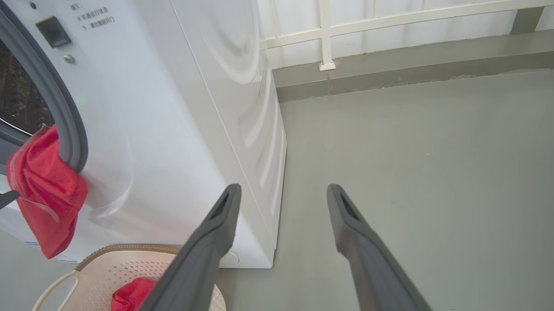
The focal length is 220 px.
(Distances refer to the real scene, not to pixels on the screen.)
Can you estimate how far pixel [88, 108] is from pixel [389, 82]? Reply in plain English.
Close to 957 millimeters.
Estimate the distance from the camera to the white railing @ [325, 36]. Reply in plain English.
862 millimeters, roughly.
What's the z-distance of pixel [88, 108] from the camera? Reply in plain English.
Maybe 220 millimeters.
